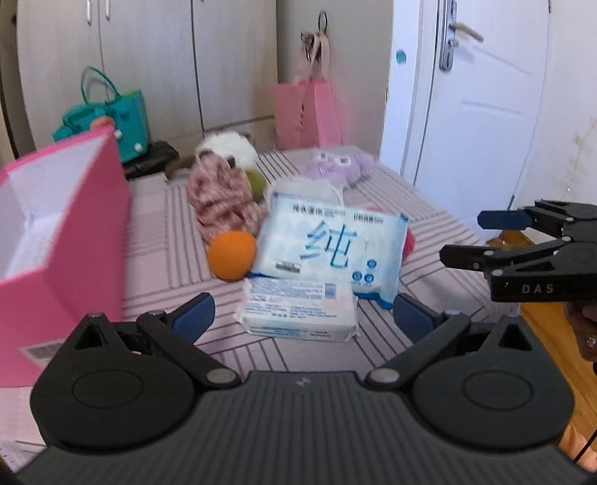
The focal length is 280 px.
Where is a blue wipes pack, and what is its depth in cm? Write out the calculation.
Location: (308, 240)
Edges: (259, 233), (401, 263)
Size in pixels = sqrt((401 - 259)^2 + (263 - 233)^2) = 145 px
Physical size ≈ 12.8 cm
Distance from the camera = focal length * physical size / size in pixels = 280 * 12.8 / 145 = 24.7 cm
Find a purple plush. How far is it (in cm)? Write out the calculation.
Location: (343, 171)
Edges: (303, 168), (366, 172)
Size in pixels = sqrt((366 - 303)^2 + (172 - 168)^2) = 63 px
Physical size ≈ 8.6 cm
Distance from the camera = focal length * physical size / size in pixels = 280 * 8.6 / 63 = 38.2 cm
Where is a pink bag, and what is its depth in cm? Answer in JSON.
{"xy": [303, 112], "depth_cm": 85.5}
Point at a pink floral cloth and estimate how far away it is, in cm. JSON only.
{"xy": [218, 191], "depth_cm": 25.3}
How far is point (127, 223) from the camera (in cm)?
30.2
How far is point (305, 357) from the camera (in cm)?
18.2
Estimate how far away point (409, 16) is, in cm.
48.1
